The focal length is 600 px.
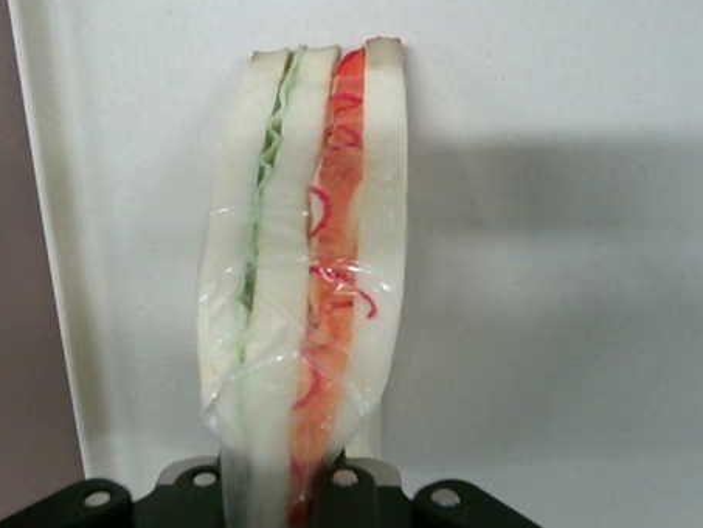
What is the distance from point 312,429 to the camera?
4.86 inches

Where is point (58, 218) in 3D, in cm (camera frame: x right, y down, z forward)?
(-10.6, -1.7, 21.4)

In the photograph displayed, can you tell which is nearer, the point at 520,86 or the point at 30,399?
the point at 520,86

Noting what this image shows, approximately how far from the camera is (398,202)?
0.14m

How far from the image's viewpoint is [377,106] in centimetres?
15.7

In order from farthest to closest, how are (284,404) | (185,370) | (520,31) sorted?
(185,370) → (520,31) → (284,404)

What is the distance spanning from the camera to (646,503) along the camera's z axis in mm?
226

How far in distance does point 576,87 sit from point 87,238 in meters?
0.17

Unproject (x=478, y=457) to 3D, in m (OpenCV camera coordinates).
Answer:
(0.047, 0.071, 0.226)

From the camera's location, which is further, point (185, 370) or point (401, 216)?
point (185, 370)

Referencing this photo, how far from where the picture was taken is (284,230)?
5.40 inches

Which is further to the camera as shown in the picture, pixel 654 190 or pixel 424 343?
pixel 424 343

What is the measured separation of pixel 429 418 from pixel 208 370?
11.6 centimetres

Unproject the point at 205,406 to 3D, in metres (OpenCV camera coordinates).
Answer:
(-0.031, 0.030, 0.127)

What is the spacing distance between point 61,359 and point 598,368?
201 mm

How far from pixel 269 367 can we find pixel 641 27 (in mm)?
146

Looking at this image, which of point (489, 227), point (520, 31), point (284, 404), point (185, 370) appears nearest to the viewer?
point (284, 404)

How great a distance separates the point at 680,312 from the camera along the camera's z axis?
0.20m

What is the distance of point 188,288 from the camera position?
0.713ft

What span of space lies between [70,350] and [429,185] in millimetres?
148

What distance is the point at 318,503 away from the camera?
11.2 cm

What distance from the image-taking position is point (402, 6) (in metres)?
0.18

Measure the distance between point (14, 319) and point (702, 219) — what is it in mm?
248
